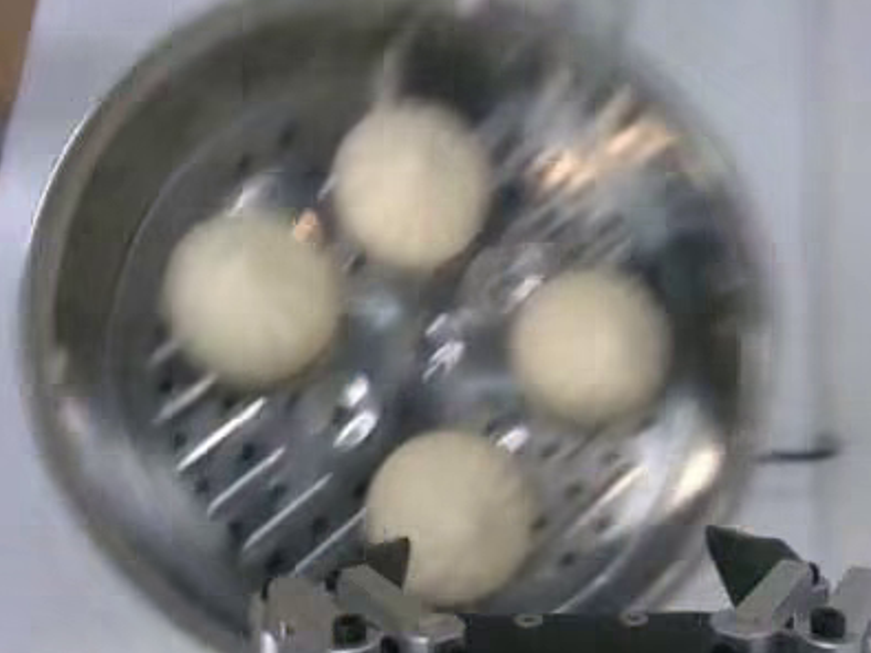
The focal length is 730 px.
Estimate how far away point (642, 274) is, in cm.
37.0
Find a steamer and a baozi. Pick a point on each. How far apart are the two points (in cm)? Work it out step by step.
Steamer: at (84, 404), depth ≈ 28.1 cm
Baozi: at (592, 345), depth ≈ 32.9 cm
Difference in the image plane ≈ 20.3 cm
Depth difference = 32.9 - 28.1 = 4.8 cm
Straight-line distance = √(difference in the image plane² + depth difference²) = √(20.3² + 4.8²) = 20.9 cm
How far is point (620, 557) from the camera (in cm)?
34.2
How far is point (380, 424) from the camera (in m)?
0.342
